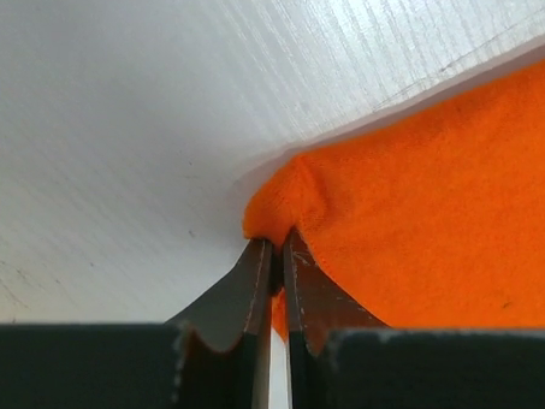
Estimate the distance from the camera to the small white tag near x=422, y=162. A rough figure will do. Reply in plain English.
I can't answer that: there isn't a small white tag in the photo.
Quick one: depth of the spot at x=112, y=81? A rough figure will do. Reply in plain English.
Roughly 12 centimetres.
Where in the image do you see the cloth, and how far from the camera (in cm)?
x=286, y=203, 14 centimetres
Where along the depth axis is the spot at x=409, y=140, counting from the camera? A rough figure will do. Reply in plain English.
Roughly 13 centimetres from the viewpoint.
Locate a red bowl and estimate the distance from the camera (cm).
The camera can't see the red bowl from here.
